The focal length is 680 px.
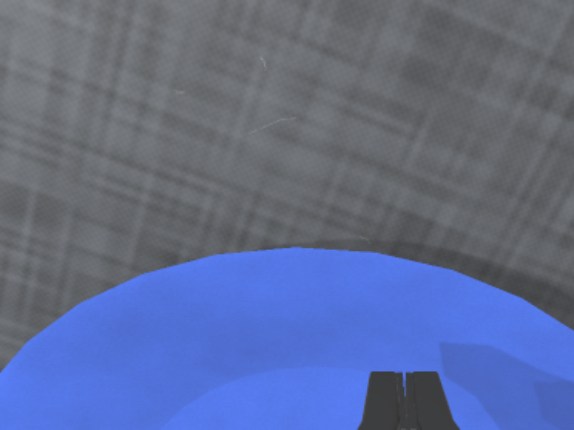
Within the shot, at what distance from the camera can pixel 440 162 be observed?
198 millimetres

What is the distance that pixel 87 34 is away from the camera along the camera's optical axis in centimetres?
19.8

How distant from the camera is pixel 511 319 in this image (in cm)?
19.1

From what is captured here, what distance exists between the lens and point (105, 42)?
198 mm

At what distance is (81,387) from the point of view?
0.742 ft

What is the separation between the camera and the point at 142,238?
22.0 cm

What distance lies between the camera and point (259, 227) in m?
0.21

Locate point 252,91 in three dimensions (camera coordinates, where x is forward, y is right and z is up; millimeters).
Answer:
(198, -9, 34)

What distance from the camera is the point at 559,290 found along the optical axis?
20.9cm
